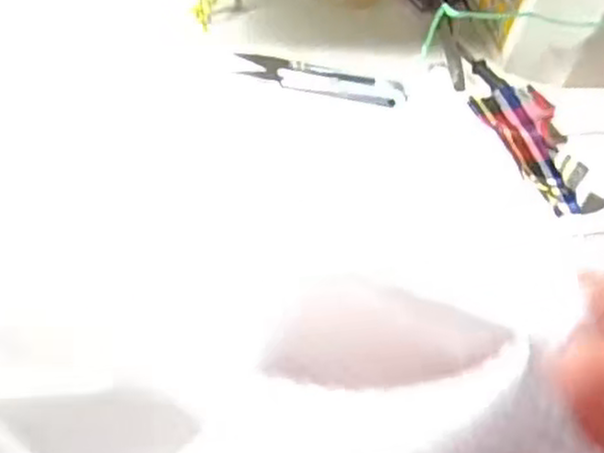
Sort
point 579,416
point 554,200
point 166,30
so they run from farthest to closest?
point 166,30 > point 554,200 > point 579,416

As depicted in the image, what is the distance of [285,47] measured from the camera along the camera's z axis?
44.1 centimetres

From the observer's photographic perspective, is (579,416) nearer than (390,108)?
Yes

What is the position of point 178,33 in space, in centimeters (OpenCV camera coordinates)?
(-7.4, -11.4, 43.4)

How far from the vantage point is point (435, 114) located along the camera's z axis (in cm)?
41.5

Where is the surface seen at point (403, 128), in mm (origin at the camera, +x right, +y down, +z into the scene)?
(56, -54, 406)

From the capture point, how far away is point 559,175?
1.279ft

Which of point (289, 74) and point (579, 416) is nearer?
point (579, 416)

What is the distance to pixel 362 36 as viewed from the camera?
1.497 feet

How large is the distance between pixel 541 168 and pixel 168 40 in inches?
8.77

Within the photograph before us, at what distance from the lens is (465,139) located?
0.405m

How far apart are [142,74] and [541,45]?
226 millimetres

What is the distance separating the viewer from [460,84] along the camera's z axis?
43.6 centimetres

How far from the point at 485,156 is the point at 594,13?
0.095 m

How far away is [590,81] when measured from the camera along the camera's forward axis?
442mm

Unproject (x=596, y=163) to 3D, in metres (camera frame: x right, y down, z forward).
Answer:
(0.159, -0.034, 0.407)

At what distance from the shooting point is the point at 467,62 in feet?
1.455

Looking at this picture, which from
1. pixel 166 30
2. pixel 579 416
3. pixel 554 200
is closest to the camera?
pixel 579 416

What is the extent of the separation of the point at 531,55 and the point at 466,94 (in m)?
0.043

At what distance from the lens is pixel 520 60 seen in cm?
43.5

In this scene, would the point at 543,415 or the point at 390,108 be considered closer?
the point at 543,415

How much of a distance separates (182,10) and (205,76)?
2.12 inches

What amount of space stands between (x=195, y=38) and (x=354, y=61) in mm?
95
